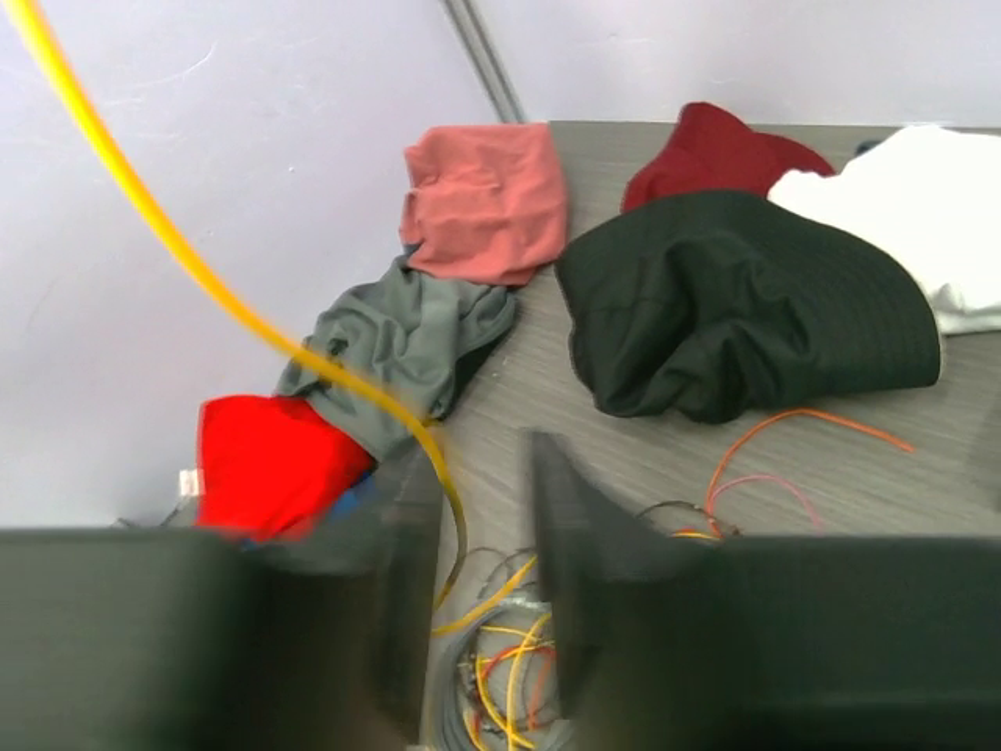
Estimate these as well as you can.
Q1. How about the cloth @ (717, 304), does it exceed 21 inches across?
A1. no

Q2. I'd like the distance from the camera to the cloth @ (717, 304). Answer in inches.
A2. 16.8

